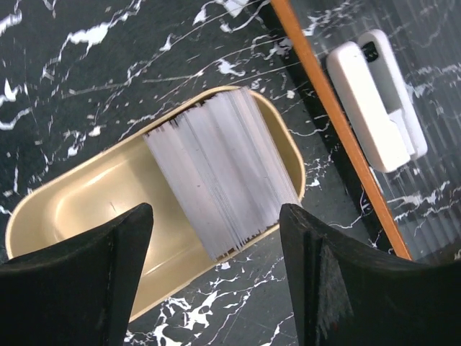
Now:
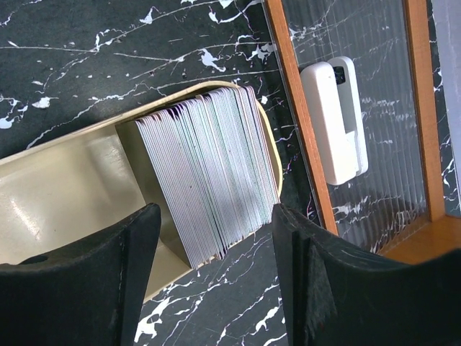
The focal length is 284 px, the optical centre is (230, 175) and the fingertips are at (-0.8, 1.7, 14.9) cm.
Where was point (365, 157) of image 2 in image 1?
[421, 137]
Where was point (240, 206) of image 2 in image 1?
[252, 200]
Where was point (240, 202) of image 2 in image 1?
[251, 196]
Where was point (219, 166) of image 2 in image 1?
[224, 165]
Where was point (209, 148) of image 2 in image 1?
[211, 149]
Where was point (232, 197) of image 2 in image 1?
[242, 193]
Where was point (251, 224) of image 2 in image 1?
[267, 218]
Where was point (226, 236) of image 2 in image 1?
[241, 230]
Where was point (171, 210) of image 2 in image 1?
[184, 208]
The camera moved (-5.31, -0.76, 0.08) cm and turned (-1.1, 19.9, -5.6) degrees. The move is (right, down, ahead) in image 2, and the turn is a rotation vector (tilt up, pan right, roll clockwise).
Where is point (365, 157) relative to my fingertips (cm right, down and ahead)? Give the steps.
In image 1: (421, 137)
Lens distortion: small
Without the rotation = (421, 137) rotated by (1.1, -19.9, 5.6) degrees = (304, 149)
Shift in x = 304 - 365 = -61 px
Pixels from centre = 304 - 230 = 74 px
Depth = (focal length * move right - pixels from centre * move ahead) / shift = (284 * (-5.31) - 74 * 0.08) / (-61) = (-1508.04 - 5.92) / (-61) = -1513.96 / (-61) = 24.8 cm
Right of the camera = (x - centre x) * depth / focal length = (365 - 230) * 24.8 / 284 = 11.8 cm
Down from the camera = (y - centre y) * depth / focal length = (157 - 175) * 24.8 / 284 = -1.6 cm
From the fingertips = (right, down, depth) - fingertips = (11.8, -1.6, 24.8) - (-0.8, 1.7, 14.9) = (12.6, -3.3, 9.9) cm
Between the fingers? no
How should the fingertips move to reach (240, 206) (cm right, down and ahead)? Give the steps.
In image 1: (252, 200)
Lens distortion: small
Without the rotation = (252, 200) rotated by (1.1, -19.9, 5.6) degrees = (149, 192)
Shift in x = 149 - 240 = -91 px
Pixels from centre = 149 - 230 = -81 px
Depth = (focal length * move right - pixels from centre * move ahead) / shift = (284 * (-5.31) - (-81) * 0.08) / (-91) = (-1508.04 - (-6.48)) / (-91) = -1501.56 / (-91) = 16.5 cm
Right of the camera = (x - centre x) * depth / focal length = (240 - 230) * 16.5 / 284 = 0.6 cm
Down from the camera = (y - centre y) * depth / focal length = (206 - 175) * 16.5 / 284 = 1.8 cm
From the fingertips = (right, down, depth) - fingertips = (0.6, 1.8, 16.5) - (-0.8, 1.7, 14.9) = (1.4, 0.1, 1.6) cm
Between the fingers? maybe
